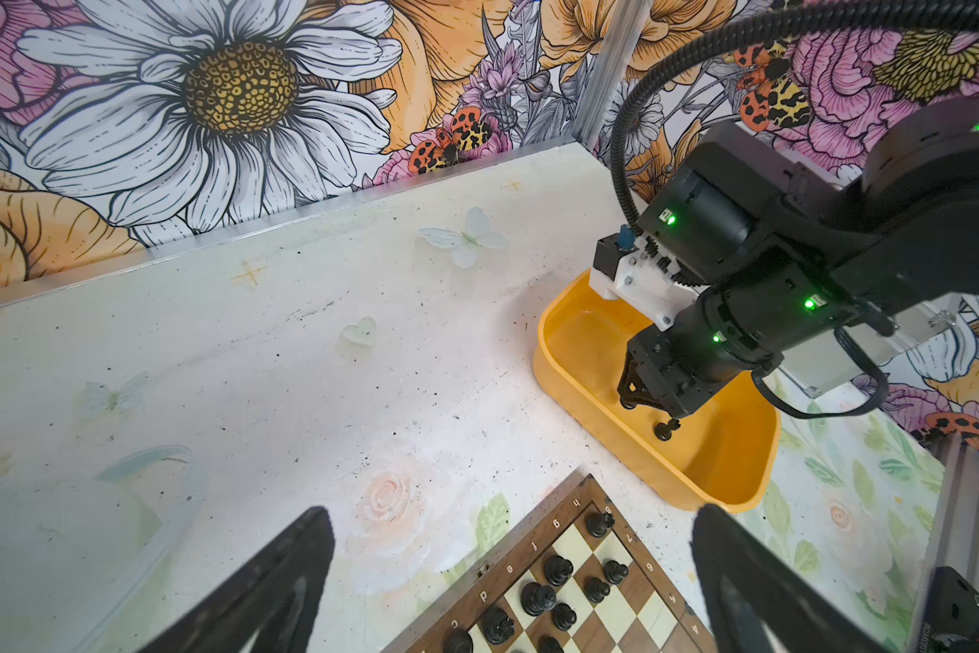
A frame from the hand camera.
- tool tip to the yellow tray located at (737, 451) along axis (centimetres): 22.0
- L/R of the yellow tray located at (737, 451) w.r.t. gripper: right
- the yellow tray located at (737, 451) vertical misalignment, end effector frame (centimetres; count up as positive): -20.0
